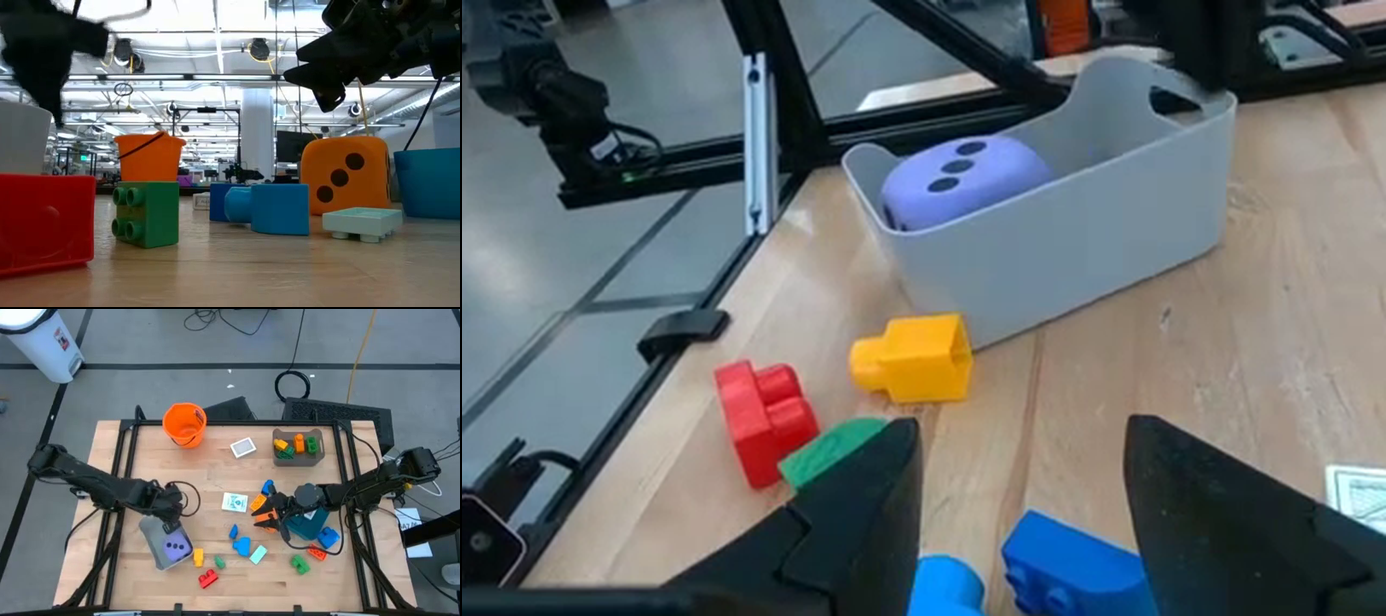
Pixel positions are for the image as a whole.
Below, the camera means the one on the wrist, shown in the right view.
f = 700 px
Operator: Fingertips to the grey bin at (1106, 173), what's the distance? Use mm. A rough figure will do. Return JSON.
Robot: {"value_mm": 248}
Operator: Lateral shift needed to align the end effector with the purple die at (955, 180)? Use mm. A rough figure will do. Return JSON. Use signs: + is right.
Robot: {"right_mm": -10}
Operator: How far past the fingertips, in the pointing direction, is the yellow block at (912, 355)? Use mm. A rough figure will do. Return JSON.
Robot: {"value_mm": 215}
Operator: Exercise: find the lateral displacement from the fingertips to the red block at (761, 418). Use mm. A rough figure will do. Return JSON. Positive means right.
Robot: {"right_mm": -100}
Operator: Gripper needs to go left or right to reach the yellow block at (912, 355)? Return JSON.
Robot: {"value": "left"}
